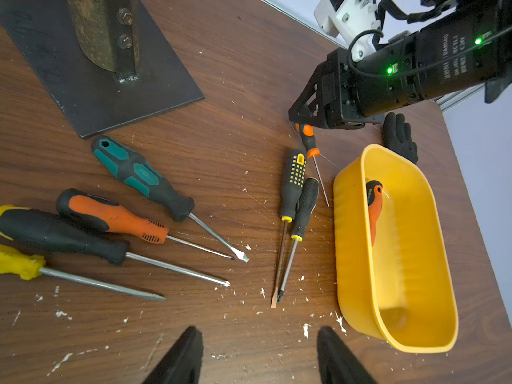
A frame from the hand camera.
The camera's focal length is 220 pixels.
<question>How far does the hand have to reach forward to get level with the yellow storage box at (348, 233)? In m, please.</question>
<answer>0.174 m.</answer>
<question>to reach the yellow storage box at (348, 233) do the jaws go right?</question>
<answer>Yep.</answer>
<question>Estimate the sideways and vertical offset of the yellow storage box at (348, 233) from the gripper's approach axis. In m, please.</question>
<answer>Right 0.119 m, down 0.068 m.</answer>
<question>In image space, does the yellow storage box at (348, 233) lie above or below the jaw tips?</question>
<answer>Above.</answer>
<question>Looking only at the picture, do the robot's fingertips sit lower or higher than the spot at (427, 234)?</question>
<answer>Lower.</answer>
